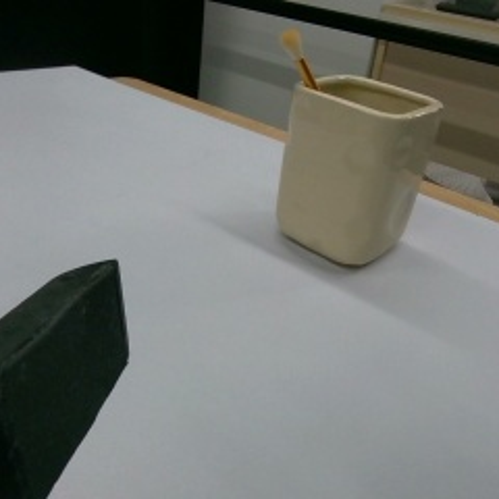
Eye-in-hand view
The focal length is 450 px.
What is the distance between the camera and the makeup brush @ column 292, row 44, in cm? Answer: Roughly 26.4 cm from the viewpoint.
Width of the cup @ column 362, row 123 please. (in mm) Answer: 92 mm wide.
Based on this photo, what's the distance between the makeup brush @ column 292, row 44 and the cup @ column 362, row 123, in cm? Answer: Just about 6.4 cm.
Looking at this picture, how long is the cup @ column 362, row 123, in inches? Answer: Around 5.1 in, longest side.
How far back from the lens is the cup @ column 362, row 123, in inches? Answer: Close to 10.0 in.
